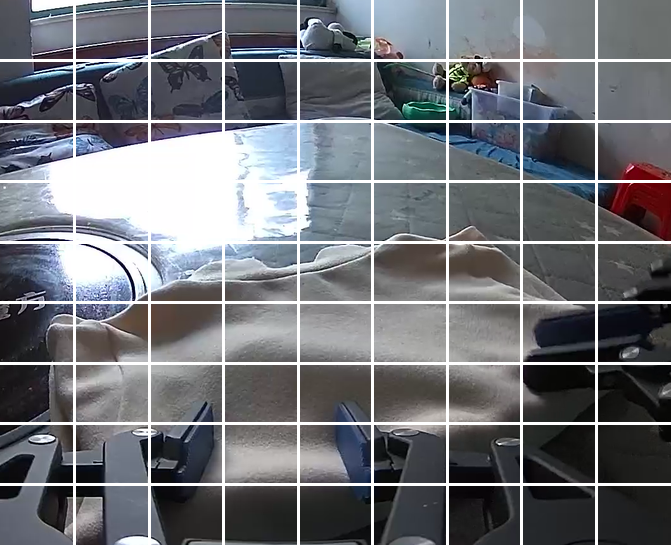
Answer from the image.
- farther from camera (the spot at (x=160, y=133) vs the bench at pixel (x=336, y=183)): The spot at (x=160, y=133).
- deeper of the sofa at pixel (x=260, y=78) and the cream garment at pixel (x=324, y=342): The sofa.
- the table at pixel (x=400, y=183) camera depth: 18.6 inches.
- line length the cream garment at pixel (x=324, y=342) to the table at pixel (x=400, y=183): 12.5 inches.
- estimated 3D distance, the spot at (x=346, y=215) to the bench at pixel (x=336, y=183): 3.3 inches.
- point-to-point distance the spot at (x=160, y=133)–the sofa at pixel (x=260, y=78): 24.5 inches.
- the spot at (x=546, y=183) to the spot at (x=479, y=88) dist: 71.9 inches.
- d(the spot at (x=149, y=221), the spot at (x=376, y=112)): 83.1 inches.
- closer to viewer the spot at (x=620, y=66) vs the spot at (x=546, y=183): The spot at (x=546, y=183).
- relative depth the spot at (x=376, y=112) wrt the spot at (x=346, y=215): 74.9 inches.
